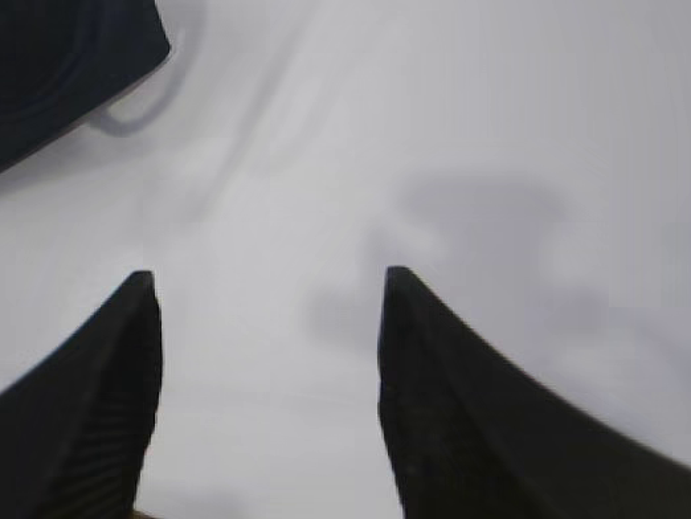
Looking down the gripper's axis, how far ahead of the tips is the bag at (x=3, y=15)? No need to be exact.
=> The remaining forward travel before the fingers are even with the bag at (x=3, y=15) is 28 centimeters.
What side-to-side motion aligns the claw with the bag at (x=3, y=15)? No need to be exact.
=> I need to move sideways to line up with the bag at (x=3, y=15), and the move is 14 centimeters to the left.
